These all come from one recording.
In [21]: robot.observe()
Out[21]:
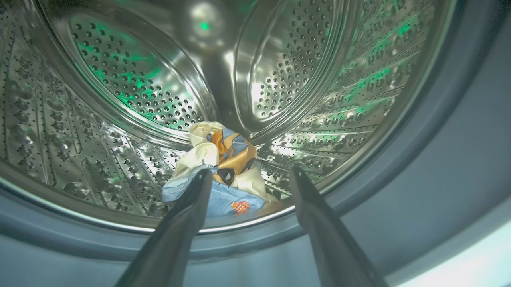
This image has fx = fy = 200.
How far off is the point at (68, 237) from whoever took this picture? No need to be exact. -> 15 cm
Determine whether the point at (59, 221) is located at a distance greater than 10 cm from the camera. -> Yes
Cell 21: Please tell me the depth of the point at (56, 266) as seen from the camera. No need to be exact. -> 13 cm
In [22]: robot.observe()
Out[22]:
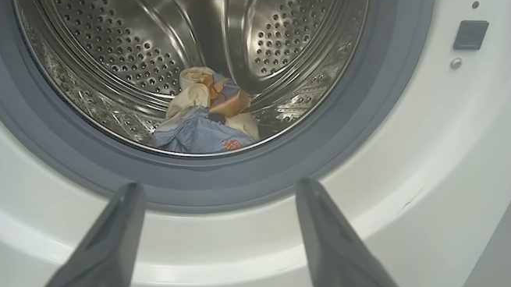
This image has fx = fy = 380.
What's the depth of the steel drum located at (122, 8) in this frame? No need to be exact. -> 57 cm
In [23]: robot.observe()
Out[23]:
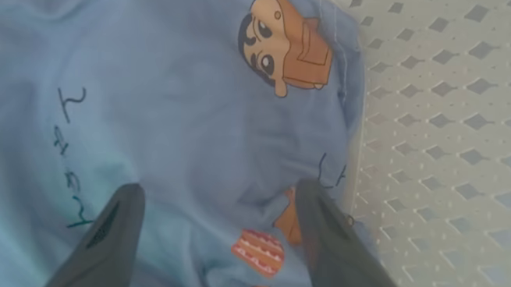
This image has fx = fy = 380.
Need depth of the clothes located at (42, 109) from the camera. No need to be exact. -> 11 cm
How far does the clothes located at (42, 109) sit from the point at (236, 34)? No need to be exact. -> 8 cm
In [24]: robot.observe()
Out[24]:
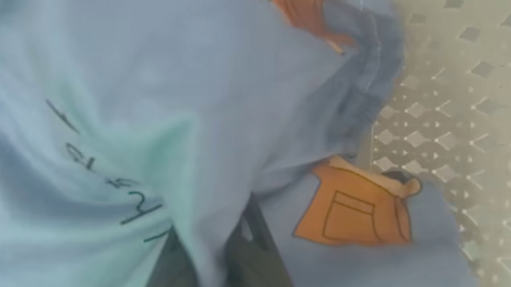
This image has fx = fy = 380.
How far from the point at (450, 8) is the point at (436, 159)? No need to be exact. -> 5 cm
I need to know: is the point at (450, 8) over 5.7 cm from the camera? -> Yes
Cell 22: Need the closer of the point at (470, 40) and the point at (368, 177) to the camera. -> The point at (470, 40)
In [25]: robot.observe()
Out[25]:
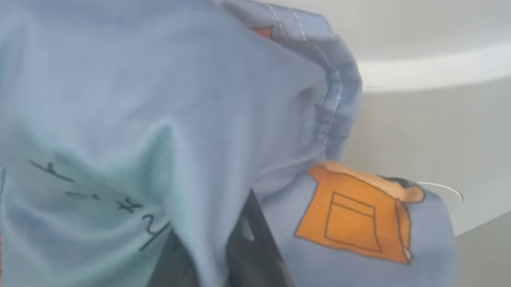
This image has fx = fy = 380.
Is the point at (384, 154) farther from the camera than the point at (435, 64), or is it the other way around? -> The point at (384, 154)
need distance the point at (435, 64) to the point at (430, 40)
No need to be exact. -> 2 cm
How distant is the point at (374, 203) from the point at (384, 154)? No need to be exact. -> 22 cm
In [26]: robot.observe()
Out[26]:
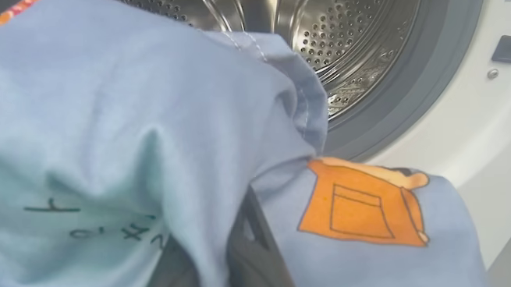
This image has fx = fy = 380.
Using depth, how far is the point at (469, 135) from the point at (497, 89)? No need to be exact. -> 5 cm
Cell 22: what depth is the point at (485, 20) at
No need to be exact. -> 29 cm
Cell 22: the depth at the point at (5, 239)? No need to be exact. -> 31 cm
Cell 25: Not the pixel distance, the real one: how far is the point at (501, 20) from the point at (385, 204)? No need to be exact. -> 18 cm
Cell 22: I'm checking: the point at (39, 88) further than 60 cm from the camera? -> No
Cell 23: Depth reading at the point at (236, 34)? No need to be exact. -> 15 cm
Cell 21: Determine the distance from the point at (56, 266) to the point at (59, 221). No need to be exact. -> 4 cm
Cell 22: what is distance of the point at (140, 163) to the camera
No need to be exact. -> 35 cm
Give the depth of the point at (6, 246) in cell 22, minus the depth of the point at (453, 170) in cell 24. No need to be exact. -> 17 cm
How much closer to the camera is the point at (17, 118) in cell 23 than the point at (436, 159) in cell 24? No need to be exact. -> 4 cm
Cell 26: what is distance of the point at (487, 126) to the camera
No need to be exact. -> 36 cm
